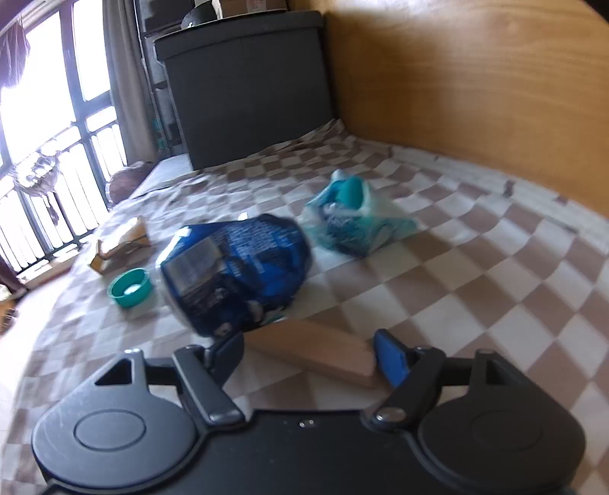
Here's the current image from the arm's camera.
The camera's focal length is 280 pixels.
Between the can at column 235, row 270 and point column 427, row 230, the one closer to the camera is the can at column 235, row 270.
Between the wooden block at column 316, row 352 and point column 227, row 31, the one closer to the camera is the wooden block at column 316, row 352.
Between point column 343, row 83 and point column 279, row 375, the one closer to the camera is point column 279, row 375.
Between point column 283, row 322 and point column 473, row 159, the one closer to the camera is point column 283, row 322.
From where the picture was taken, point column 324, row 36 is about 50.2 cm away.
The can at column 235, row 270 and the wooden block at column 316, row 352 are 7.4 cm apart.
